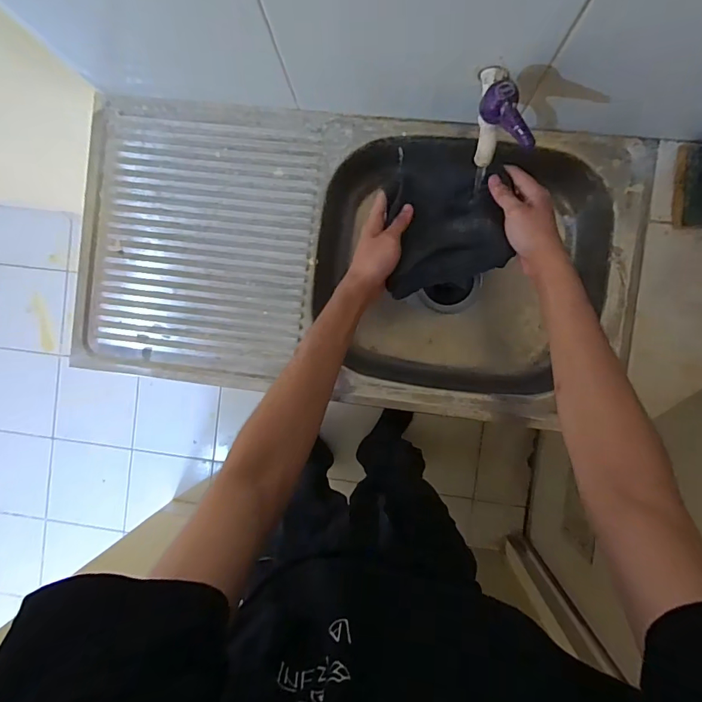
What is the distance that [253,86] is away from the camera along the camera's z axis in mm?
618

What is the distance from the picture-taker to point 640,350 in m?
0.613

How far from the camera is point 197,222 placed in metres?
0.672

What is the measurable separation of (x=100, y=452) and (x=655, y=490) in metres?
1.755

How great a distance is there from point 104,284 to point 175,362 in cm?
15.9

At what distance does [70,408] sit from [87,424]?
7.9 cm

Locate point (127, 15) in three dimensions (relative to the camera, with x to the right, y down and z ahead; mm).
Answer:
(-276, -414, 554)

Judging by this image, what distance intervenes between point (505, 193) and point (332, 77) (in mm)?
279

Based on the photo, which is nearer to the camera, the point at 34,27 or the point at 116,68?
the point at 34,27

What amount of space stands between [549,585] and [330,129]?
4.006 ft

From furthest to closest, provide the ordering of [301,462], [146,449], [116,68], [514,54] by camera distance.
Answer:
1. [146,449]
2. [116,68]
3. [514,54]
4. [301,462]

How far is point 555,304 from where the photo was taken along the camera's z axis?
0.498 m

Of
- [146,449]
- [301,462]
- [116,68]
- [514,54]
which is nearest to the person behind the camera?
[301,462]

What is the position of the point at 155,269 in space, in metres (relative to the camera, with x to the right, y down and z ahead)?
(-0.293, -0.121, 0.674)

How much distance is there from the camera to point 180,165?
667 mm

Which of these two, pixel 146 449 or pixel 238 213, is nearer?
pixel 238 213

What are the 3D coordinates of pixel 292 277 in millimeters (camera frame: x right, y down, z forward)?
(-86, -107, 655)

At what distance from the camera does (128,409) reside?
1598 mm

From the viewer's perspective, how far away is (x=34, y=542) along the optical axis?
1.701m

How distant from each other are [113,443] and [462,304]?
1.427 metres

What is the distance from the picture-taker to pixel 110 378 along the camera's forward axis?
1564 millimetres

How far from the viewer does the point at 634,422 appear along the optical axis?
1.387 ft

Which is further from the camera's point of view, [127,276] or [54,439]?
[54,439]
